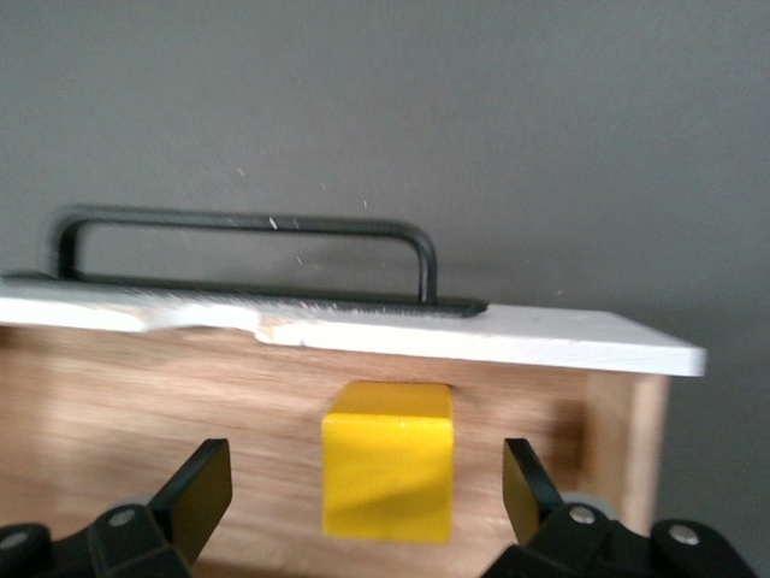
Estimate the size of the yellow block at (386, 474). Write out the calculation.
Physical span ≈ 6.2 cm
Opposite edges: (385, 539), (389, 382)
Span in pixels = √((389 - 385)² + (539 - 382)²) = 157 px
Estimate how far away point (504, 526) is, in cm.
21.9
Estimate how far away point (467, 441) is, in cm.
21.8
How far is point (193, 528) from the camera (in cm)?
12.5
